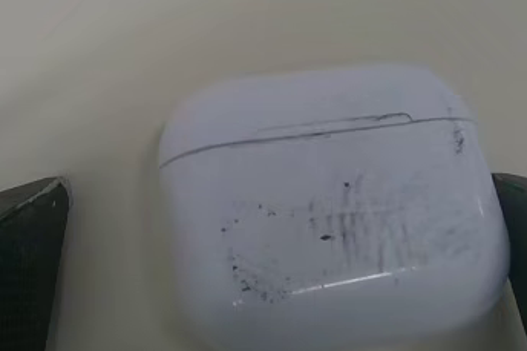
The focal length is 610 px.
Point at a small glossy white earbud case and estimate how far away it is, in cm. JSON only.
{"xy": [333, 204], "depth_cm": 8.1}
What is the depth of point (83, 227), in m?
0.099
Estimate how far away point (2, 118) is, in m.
0.104
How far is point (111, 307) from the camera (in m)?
0.095
